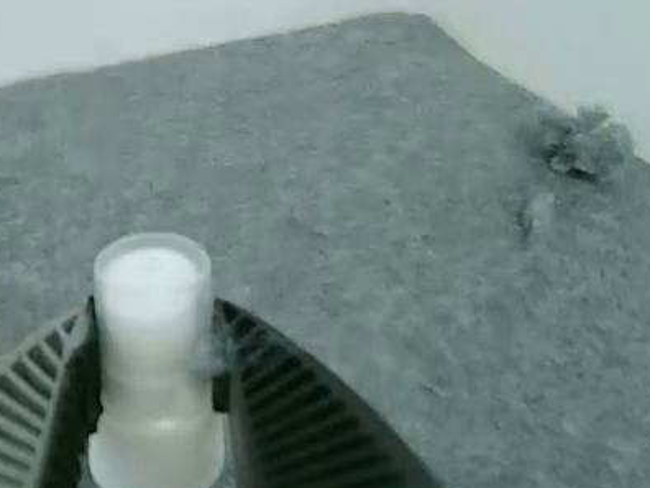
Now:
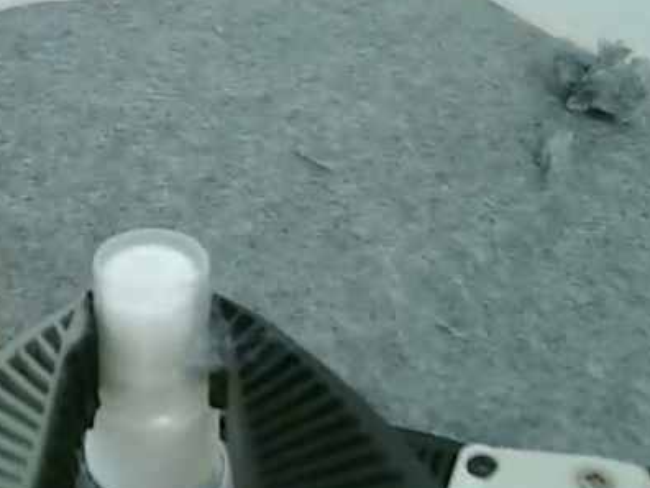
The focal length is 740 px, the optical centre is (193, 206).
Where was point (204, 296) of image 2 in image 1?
moved
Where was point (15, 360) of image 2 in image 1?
on the gripper
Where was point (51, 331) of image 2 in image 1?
on the gripper
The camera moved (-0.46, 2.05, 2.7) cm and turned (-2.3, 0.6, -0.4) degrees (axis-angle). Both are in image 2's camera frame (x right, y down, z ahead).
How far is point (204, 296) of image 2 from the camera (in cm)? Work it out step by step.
In image 1: it moved, so can't triangulate
Estimated depth ≈ 12.6 cm
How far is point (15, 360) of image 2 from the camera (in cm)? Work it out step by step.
In image 1: it moves with the camera, so can't triangulate
Estimated depth ≈ 10.9 cm
